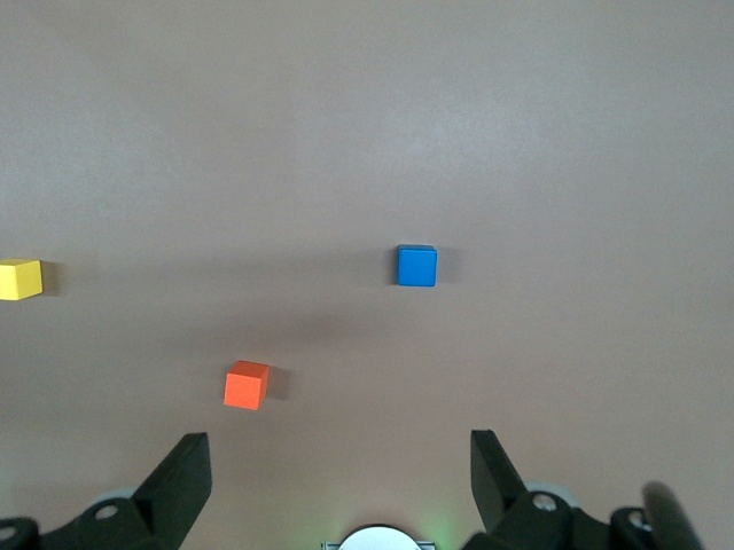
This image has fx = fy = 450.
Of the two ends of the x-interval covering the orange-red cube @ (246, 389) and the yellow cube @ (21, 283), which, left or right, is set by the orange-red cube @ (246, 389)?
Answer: right
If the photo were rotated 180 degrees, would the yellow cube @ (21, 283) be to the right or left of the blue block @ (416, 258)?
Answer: right
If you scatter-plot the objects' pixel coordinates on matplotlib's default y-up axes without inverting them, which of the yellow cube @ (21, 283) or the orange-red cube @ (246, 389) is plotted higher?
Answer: the orange-red cube
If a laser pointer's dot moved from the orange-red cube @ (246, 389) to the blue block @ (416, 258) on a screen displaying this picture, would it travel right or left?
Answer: right
